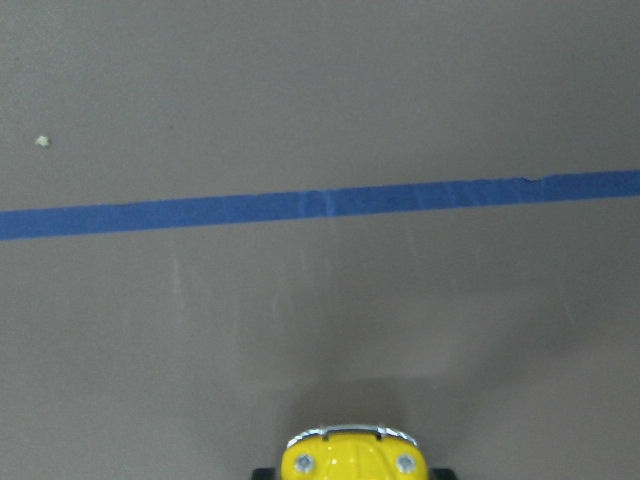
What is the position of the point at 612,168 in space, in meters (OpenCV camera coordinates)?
(0.114, -0.029, 0.180)

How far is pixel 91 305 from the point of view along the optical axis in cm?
16.5

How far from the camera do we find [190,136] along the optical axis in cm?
17.0

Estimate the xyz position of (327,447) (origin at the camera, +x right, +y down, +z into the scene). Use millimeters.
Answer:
(2, 62, 141)

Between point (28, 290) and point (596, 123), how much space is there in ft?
0.726

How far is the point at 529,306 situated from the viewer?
0.175 metres

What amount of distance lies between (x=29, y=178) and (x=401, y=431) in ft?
0.532

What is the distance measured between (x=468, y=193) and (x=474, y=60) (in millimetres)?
52

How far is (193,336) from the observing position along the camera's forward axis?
6.56 inches

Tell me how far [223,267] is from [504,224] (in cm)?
10.7

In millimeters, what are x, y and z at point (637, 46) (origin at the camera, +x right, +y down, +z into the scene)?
(127, -78, 184)

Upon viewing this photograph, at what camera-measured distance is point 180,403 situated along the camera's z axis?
0.165 metres

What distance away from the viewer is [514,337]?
0.572 ft

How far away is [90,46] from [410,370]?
167mm

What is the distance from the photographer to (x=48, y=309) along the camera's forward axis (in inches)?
6.44

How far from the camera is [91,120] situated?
168 millimetres

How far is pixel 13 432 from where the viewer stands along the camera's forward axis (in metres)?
0.160

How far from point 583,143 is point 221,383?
165mm
